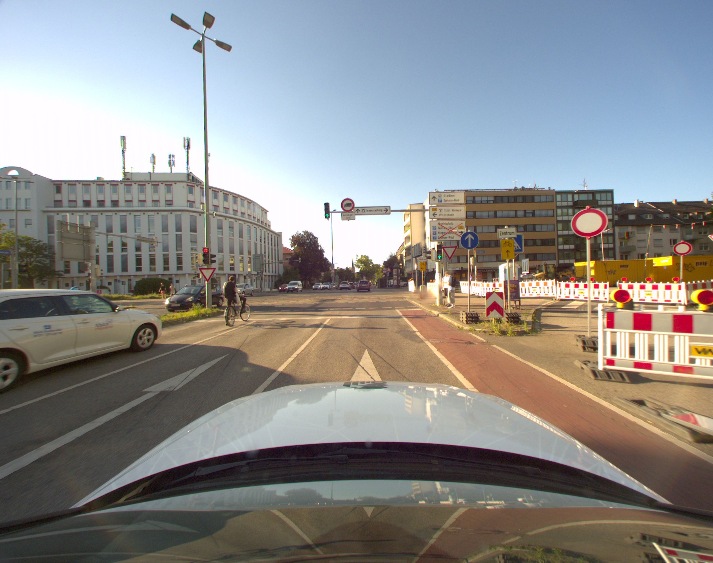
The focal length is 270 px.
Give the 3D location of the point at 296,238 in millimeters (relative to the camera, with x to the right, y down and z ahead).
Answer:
(-18984, -11980, 78325)

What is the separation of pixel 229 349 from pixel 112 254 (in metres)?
60.4

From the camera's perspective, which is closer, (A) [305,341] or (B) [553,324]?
(A) [305,341]

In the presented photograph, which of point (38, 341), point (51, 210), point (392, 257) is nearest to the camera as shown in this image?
point (38, 341)

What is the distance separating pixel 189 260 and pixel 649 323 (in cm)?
5909

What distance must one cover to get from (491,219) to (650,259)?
26594 mm

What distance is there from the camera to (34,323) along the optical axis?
425 centimetres

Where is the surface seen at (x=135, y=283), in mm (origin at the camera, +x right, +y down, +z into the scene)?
(-39073, 673, 46126)

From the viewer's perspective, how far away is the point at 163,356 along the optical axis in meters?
5.68

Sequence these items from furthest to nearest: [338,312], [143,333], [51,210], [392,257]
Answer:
[392,257], [51,210], [338,312], [143,333]

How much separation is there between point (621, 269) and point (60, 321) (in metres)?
38.3

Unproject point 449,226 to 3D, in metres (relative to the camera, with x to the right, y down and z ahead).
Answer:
(4.66, -2.79, 14.19)

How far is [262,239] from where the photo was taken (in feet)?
217

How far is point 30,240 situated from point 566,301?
71279 millimetres

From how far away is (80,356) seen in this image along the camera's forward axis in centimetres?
491

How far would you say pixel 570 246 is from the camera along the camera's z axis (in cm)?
5184

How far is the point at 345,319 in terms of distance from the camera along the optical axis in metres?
10.5

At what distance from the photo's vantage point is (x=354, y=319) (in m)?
10.5

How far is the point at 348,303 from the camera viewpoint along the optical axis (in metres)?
16.9

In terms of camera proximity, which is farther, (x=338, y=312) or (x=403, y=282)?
(x=403, y=282)

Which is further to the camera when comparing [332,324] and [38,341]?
[332,324]

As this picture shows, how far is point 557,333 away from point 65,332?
10639mm

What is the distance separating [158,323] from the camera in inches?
261
